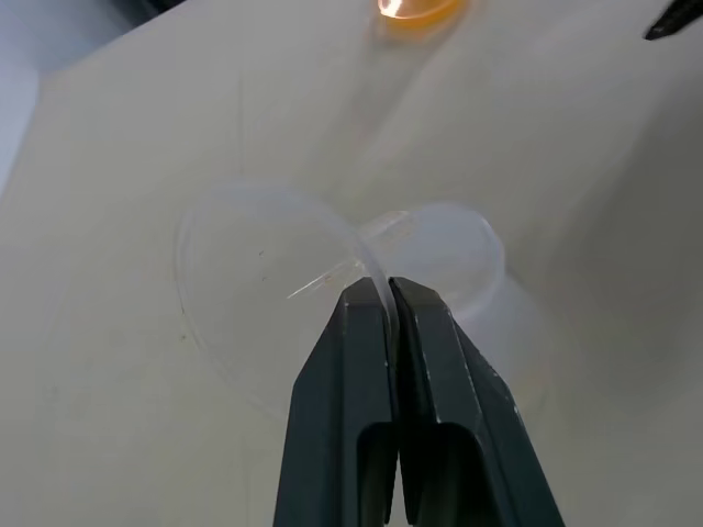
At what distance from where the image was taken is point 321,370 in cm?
6.6

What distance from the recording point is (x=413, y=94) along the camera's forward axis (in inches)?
14.43

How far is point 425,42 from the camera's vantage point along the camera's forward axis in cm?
38.8

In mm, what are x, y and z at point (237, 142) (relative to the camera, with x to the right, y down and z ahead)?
(-114, -125, 439)

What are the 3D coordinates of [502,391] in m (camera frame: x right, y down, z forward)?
(0.023, 0.019, 0.064)

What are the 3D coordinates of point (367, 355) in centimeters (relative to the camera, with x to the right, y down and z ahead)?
(0.3, 1.4, 6.6)

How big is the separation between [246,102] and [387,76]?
0.168 m

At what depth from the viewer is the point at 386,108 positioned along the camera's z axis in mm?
368

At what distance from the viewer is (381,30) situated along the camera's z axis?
416mm

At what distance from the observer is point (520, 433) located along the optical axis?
6.0 cm

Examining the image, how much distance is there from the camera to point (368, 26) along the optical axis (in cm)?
42.6

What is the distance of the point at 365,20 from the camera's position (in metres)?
0.433

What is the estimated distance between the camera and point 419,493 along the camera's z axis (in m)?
0.067
